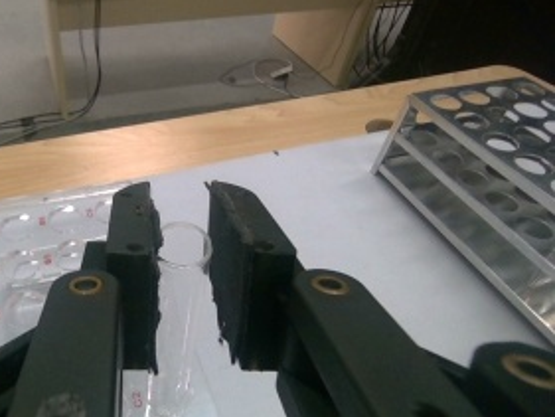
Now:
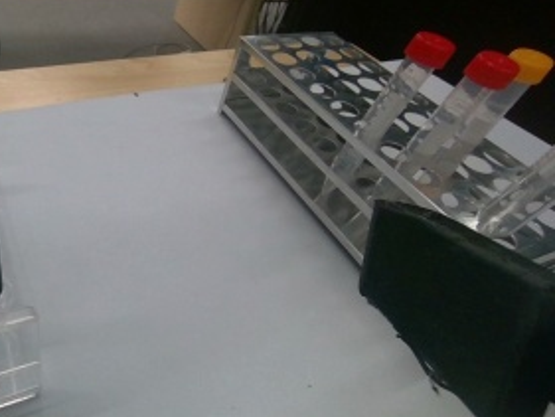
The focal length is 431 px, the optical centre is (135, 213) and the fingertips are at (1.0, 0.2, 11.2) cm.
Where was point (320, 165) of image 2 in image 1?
[531, 254]
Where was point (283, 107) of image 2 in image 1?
[469, 177]
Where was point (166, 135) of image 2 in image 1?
[317, 203]
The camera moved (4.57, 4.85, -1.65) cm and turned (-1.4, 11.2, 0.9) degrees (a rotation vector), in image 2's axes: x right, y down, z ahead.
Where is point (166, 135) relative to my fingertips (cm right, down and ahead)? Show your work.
In image 1: (317, 203)
Lens distortion: small
With the camera's turn undone = (317, 203) rotated by (1.4, -11.2, -0.9) degrees = (224, 191)
Parallax in x = 224 - 166 = 58 px
Pixels from centre = 224 - 135 = 89 px
Depth = (focal length × move right - pixels from centre × move ahead) / parallax = (431 × 4.57 - 89 × (-1.65)) / 58 = (1969.67 - (-146.85)) / 58 = 2116.52 / 58 = 36.5 cm
Right of the camera = (x - centre x) × depth / focal length = (166 - 135) × 36.5 / 431 = 2.6 cm
Down from the camera = (y - centre y) × depth / focal length = (135 - 213) × 36.5 / 431 = -6.6 cm
Offset = (right, down, depth) - fingertips = (2.6, -6.6, 36.5) - (1.0, 0.2, 11.2) = (1.6, -6.8, 25.3) cm
Between the fingers? no
